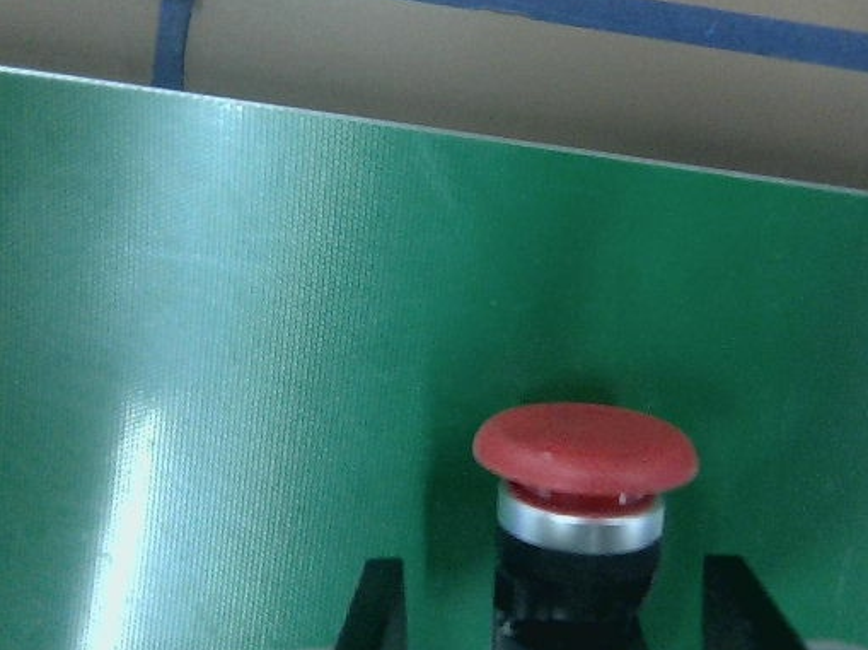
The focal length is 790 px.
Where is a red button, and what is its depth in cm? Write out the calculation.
Position in the image: (584, 451)
Endpoints: (476, 433), (697, 470)
Size in pixels = sqrt((697 - 476)^2 + (470 - 433)^2) = 224 px
Actual size: about 4.1 cm
Distance from the camera = focal length * actual size / size in pixels = 790 * 4.1 / 224 = 14.5 cm
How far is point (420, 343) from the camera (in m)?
0.161
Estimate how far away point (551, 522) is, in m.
0.140
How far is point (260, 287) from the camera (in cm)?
15.9
